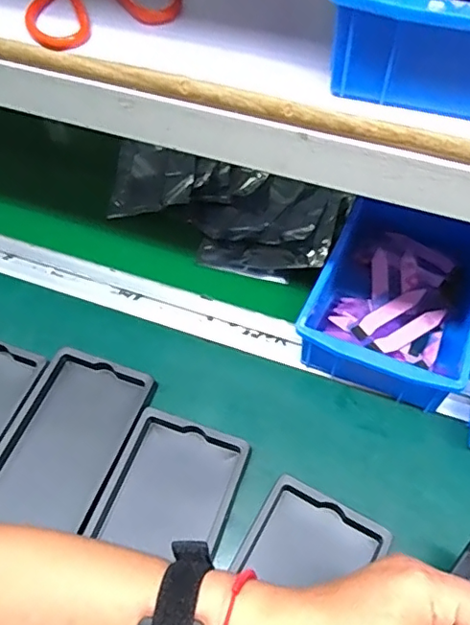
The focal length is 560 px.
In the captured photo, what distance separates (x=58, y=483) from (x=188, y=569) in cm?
16.5

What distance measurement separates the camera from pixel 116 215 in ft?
1.944

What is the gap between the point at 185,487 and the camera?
0.428m

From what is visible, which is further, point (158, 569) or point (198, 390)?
point (198, 390)

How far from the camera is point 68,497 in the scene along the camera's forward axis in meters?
0.413

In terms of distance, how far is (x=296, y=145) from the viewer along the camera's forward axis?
0.344m

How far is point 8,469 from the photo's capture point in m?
0.441

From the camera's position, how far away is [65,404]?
1.541ft

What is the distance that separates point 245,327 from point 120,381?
0.124 m

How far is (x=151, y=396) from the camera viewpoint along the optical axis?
0.463 meters

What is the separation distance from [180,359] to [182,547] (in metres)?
0.208

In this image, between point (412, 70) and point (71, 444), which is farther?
point (71, 444)

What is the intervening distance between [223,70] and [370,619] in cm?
34.9

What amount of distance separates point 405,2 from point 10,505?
1.353ft

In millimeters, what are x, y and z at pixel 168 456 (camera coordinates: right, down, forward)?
(-53, 114, 441)

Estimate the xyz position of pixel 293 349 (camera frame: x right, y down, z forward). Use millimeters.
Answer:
(52, 34, 505)

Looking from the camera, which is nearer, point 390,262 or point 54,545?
point 54,545

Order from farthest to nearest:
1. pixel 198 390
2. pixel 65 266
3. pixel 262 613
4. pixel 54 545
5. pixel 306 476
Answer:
pixel 65 266 → pixel 198 390 → pixel 306 476 → pixel 54 545 → pixel 262 613

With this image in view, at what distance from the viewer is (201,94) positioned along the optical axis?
0.343m

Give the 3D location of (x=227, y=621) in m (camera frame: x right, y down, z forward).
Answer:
(-0.004, 0.152, 0.271)

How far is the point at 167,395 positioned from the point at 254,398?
7.7 cm

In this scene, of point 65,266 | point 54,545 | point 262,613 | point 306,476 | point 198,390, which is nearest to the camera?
point 262,613

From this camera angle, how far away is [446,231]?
53.3 cm
